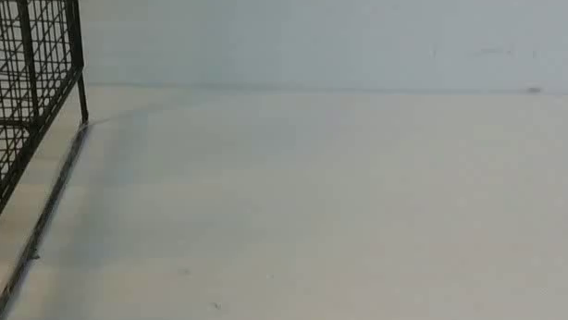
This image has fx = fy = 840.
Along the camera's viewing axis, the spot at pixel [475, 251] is 16.6 in out.
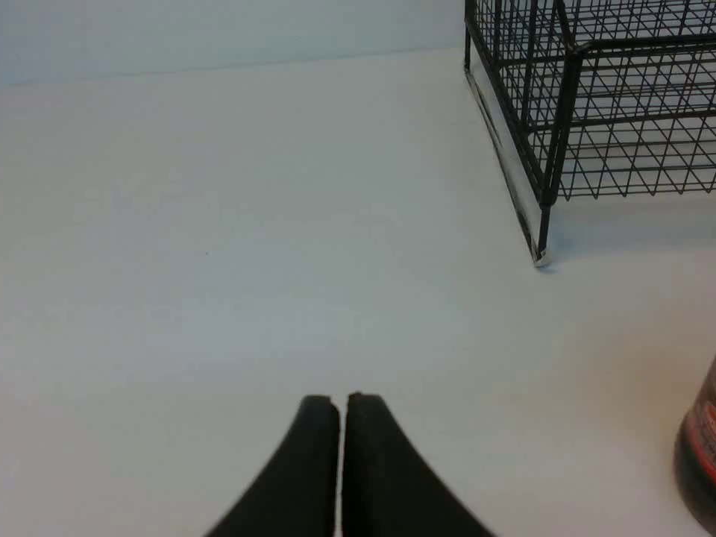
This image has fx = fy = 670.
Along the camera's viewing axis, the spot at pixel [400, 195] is 16.9 in out.
